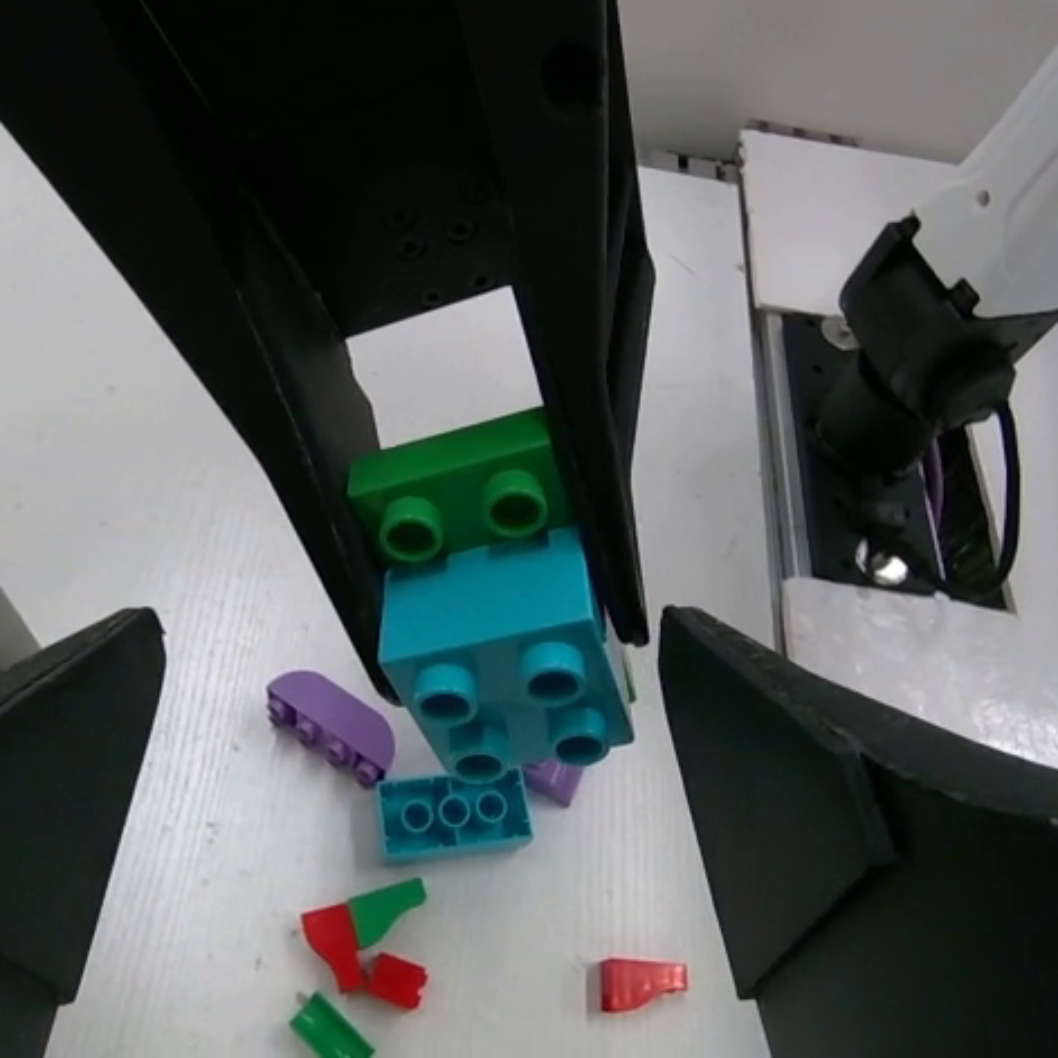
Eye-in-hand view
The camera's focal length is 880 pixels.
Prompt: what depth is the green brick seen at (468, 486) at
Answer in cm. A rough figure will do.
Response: 13 cm.

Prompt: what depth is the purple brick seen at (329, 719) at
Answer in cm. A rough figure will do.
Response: 38 cm.

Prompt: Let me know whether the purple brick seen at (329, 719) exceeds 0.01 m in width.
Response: Yes.

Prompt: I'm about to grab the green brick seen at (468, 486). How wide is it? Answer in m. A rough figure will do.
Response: 0.02 m.

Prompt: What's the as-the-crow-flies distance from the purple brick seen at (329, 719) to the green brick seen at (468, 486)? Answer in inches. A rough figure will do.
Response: 11 in.

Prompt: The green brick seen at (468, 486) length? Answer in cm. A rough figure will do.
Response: 3 cm.

